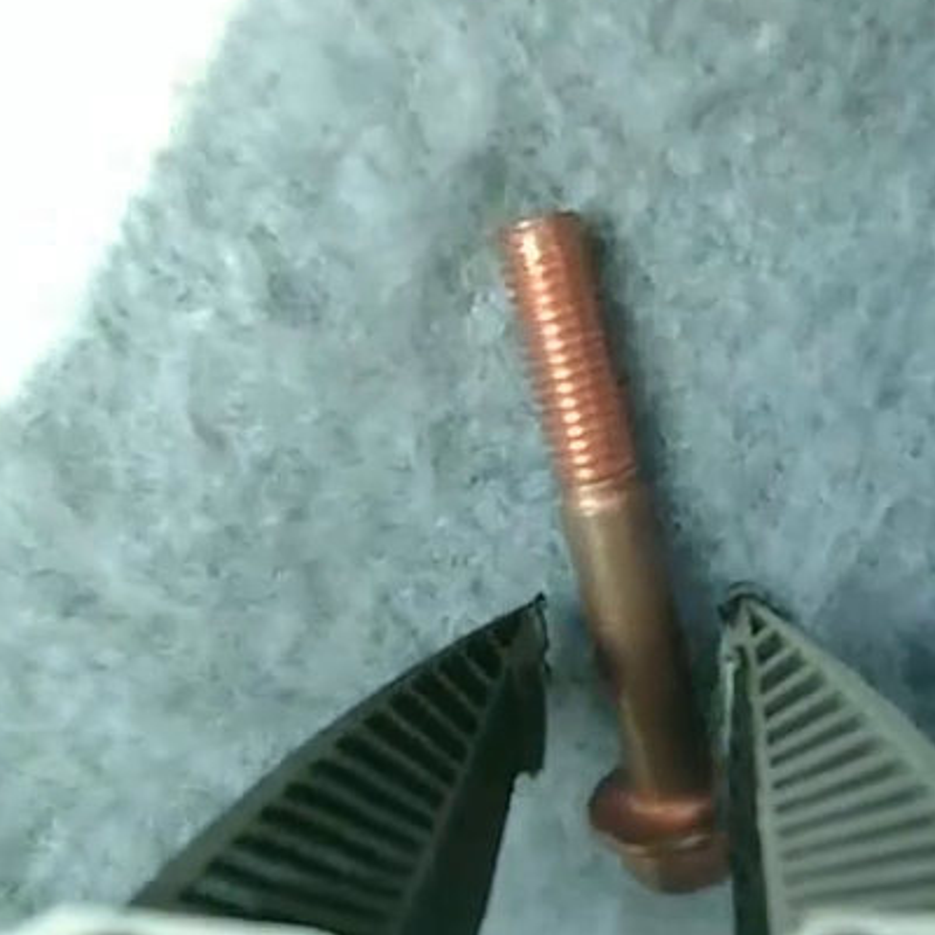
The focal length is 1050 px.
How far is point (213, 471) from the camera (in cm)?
12.3
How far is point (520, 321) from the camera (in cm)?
11.2
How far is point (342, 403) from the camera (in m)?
0.118
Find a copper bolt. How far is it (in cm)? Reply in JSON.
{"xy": [604, 517], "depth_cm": 11.3}
